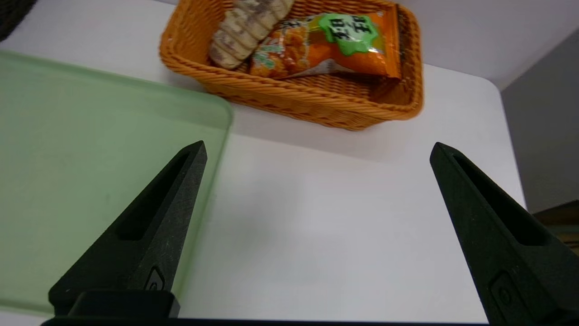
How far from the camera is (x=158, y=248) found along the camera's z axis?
76 millimetres

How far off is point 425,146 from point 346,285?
226 millimetres

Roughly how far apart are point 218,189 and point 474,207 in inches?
11.29

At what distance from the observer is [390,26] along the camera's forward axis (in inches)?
15.42

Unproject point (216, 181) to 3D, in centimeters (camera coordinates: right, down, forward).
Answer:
(-8.7, 1.9, 34.2)

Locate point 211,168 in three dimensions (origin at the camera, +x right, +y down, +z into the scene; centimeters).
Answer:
(-9.5, 0.4, 34.5)

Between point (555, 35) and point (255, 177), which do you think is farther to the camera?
point (555, 35)

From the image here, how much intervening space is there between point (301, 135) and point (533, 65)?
0.41 metres

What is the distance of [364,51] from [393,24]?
0.259 feet

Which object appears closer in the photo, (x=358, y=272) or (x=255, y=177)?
(x=358, y=272)

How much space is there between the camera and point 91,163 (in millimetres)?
326

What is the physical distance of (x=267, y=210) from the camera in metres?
0.34

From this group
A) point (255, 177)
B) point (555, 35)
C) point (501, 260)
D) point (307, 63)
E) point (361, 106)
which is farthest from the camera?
point (555, 35)

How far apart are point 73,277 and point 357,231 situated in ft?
1.01

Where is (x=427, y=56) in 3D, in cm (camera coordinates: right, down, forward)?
(22.2, -17.8, 48.0)

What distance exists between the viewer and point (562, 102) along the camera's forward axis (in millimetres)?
567

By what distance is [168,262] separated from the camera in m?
0.08

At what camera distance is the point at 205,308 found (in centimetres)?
28.2

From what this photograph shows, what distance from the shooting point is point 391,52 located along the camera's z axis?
0.38m

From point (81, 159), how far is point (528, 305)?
15.44 inches

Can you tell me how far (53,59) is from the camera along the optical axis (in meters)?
0.38

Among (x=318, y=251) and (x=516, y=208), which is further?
(x=318, y=251)

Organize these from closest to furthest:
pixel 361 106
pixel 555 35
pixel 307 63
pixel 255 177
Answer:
pixel 361 106
pixel 255 177
pixel 307 63
pixel 555 35
